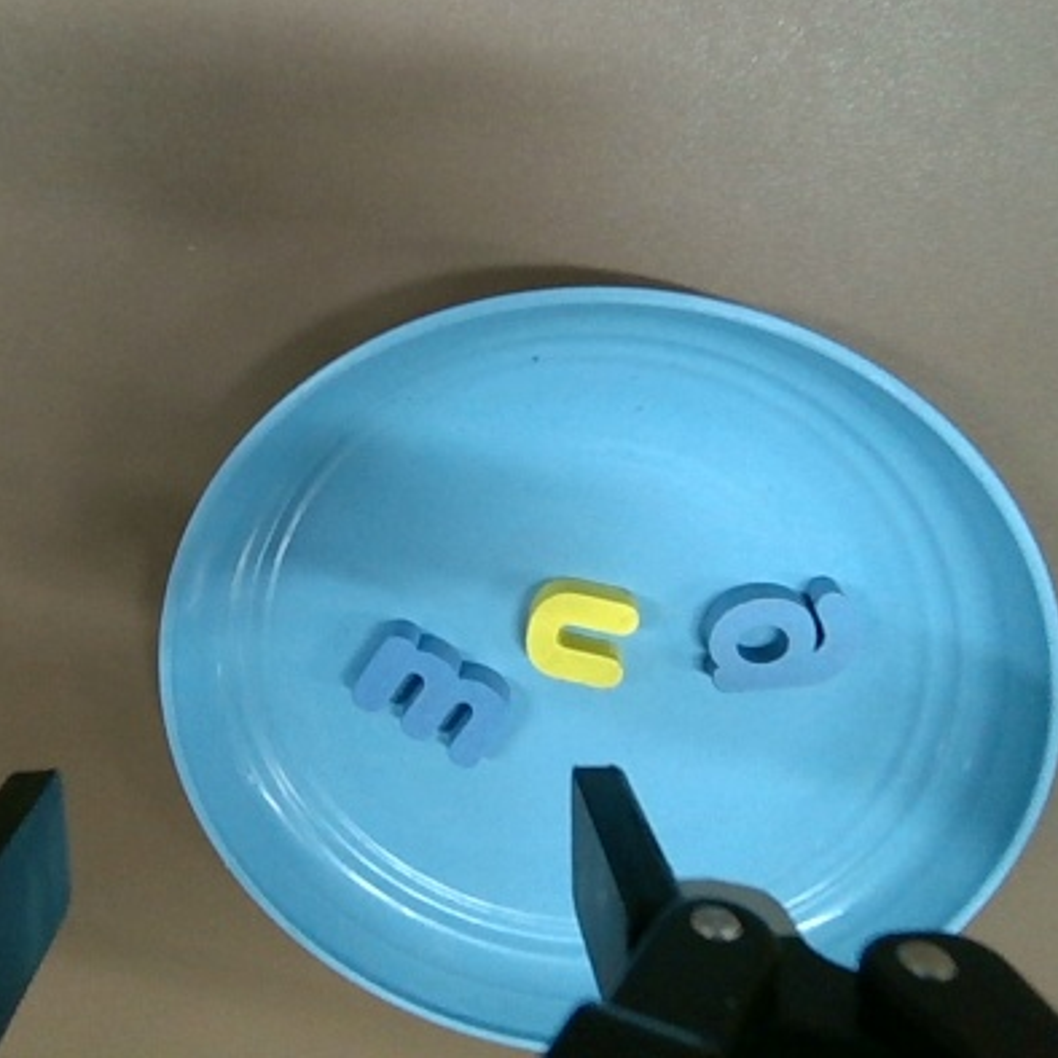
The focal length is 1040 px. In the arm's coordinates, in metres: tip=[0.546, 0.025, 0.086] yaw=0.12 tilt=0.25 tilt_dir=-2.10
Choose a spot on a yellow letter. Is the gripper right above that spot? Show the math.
Yellow letter: pixel (578, 629)
Going straight down, the gripper lands at: (394, 556)
Error right in the picture ~ 0.044 m
Error up in the picture ~ -0.017 m
Picture right, in the arm's axes = (cos(yaw), sin(yaw)) = (cos(0.12), sin(0.12)) = (0.993, 0.120)
Picture up, in the arm's axes = (-sin(yaw), cos(yaw)) = (-0.120, 0.993)
Move = error right * picture right + error up * picture up = 0.044 * (0.993, 0.120) + (-0.017) * (-0.120, 0.993) = (0.046, -0.012) m
New position = tip + move = (0.546, 0.025) + (0.046, -0.012) = (0.592, 0.013) m
Distance to move = sqrt(0.046**2 + (-0.012)**2) = 0.048 m
Lined up (within 0.02 m)? 0.048 >= 0.02, so no
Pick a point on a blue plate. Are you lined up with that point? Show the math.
Blue plate: pixel (328, 546)
Going straight down, the gripper lands at: (394, 556)
Error right in the picture ~ -0.015 m
Error up in the picture ~ 0.002 m
Picture right, in the arm's axes = (cos(yaw), sin(yaw)) = (cos(0.12), sin(0.12)) = (0.993, 0.120)
Picture up, in the arm's axes = (-sin(yaw), cos(yaw)) = (-0.120, 0.993)
Move = error right * picture right + error up * picture up = -0.015 * (0.993, 0.120) + 0.002 * (-0.120, 0.993) = (-0.015, 0.000) m
New position = tip + move = (0.546, 0.025) + (-0.015, 0.000) = (0.531, 0.025) m
Distance to move = sqrt((-0.015)**2 + 0.000**2) = 0.015 m
Lined up (within 0.02 m)? 0.015 < 0.02, so yes
